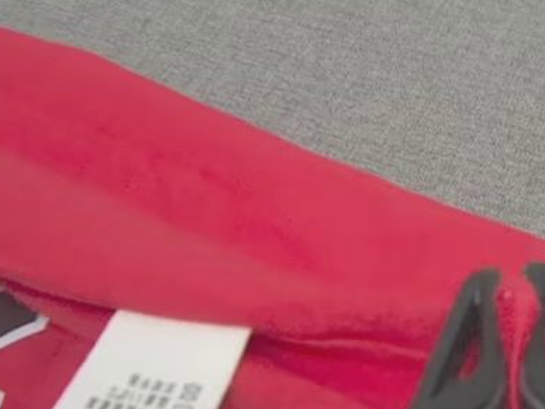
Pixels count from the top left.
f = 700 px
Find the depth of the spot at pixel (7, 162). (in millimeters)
I'd say 201 millimeters.
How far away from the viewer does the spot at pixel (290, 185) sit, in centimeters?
About 17.2 centimeters from the camera.
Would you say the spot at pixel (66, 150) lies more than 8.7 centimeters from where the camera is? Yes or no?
yes
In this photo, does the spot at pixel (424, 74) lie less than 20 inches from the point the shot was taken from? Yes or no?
yes
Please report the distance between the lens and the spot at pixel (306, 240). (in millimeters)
It's about 162 millimeters away.
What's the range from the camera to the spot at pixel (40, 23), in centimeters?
Maybe 25.4 centimeters.
